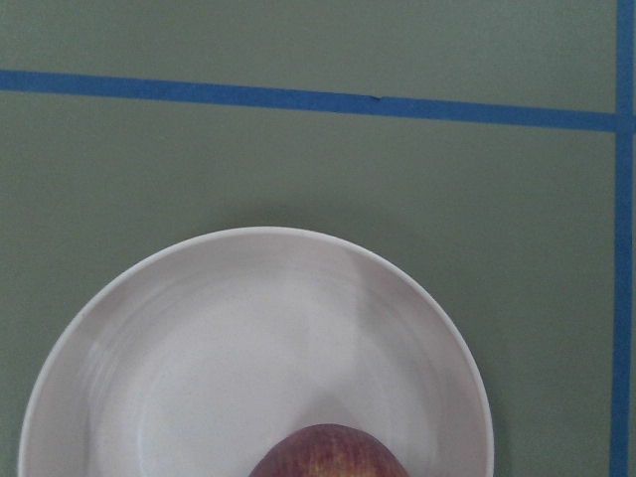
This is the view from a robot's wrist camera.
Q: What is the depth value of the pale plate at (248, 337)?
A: 221mm
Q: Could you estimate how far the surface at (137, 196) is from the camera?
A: 224mm
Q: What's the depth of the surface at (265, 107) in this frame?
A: 230mm
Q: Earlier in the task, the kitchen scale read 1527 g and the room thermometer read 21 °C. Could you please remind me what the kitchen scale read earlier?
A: It read 1527 g.
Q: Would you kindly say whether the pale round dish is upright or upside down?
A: The dish is upright, with its open side facing up.
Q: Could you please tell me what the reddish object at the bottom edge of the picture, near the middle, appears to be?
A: It appears to be a red apple, partly cut off by the edge of the picture.
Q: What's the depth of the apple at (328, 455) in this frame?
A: 190mm
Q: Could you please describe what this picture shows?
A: A pale, shallow bowl holding a red apple sits on a grey-green surface marked with strips of blue tape.
